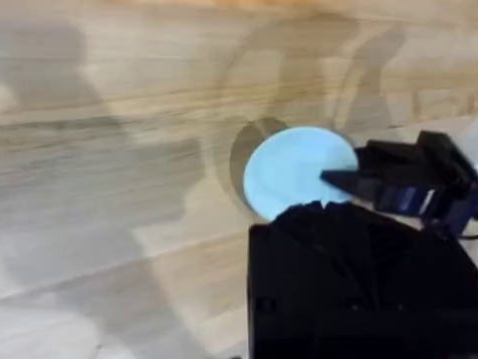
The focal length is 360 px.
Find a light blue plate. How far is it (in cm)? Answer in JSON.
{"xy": [306, 150], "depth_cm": 35.9}
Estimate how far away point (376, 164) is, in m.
0.366
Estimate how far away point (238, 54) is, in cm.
36.4
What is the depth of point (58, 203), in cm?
30.5
